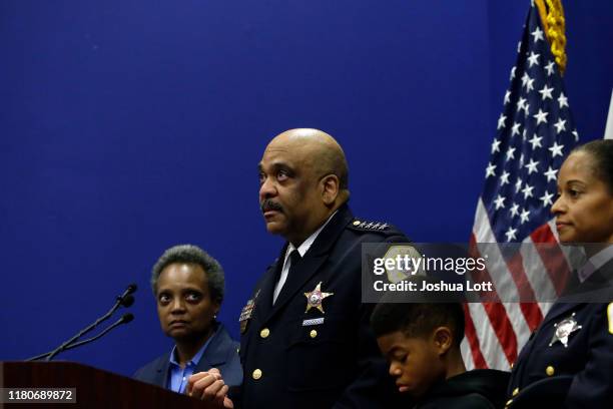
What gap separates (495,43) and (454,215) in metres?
0.81

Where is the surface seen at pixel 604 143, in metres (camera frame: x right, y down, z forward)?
(0.73, -0.15, 4.88)

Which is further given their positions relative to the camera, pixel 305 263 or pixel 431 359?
pixel 305 263

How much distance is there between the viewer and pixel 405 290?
5070mm

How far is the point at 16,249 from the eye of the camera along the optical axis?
896 centimetres

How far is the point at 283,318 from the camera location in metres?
5.56

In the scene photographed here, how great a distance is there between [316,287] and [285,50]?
362 cm

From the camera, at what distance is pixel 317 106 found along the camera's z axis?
887 cm

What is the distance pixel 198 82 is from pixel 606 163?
4.52 m

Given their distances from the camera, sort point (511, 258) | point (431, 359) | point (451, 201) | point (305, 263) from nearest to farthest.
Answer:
1. point (431, 359)
2. point (305, 263)
3. point (511, 258)
4. point (451, 201)

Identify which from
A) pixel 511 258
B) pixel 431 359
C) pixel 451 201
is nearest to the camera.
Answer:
pixel 431 359

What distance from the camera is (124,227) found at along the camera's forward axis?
8914mm

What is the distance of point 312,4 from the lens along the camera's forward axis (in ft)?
29.9

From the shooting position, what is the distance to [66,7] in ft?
30.3

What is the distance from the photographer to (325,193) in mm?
6016

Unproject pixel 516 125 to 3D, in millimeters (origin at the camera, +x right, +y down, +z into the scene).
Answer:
(814, -305, 7738)

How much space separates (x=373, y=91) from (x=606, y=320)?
467cm

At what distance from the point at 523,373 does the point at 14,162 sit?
4.83 metres

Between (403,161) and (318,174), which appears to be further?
(403,161)

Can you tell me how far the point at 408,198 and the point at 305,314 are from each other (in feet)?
10.5

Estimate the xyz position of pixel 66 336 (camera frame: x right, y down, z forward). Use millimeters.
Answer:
(-1053, 578, 8758)

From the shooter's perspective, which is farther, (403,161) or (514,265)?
(403,161)

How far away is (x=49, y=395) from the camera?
3.83 metres
